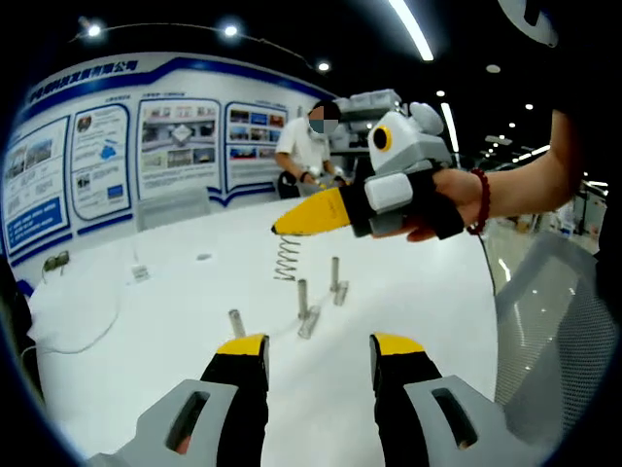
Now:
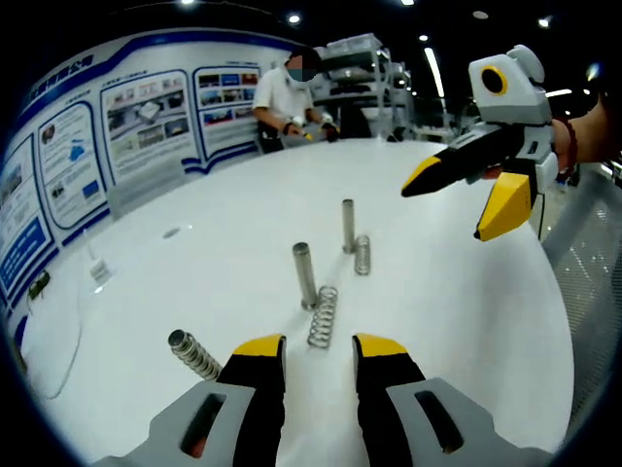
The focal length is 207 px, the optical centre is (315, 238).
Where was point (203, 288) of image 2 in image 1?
[234, 299]
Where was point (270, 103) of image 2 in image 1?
[292, 150]
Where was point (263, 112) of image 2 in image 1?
[284, 158]
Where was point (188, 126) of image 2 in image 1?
[214, 157]
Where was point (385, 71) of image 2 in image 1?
hidden
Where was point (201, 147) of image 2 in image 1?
[224, 179]
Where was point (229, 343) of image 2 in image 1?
[251, 331]
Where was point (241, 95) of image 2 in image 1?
[267, 136]
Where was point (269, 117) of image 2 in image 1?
[289, 164]
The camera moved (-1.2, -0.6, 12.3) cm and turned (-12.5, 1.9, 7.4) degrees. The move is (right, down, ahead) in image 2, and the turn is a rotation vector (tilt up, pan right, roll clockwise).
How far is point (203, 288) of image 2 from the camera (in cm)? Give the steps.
In image 1: (234, 299)
Lens distortion: too large to triangulate
Estimated depth ≈ 19.5 cm
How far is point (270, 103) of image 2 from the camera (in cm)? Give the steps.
In image 1: (292, 150)
Lens distortion: too large to triangulate
Estimated depth ≈ 118.7 cm
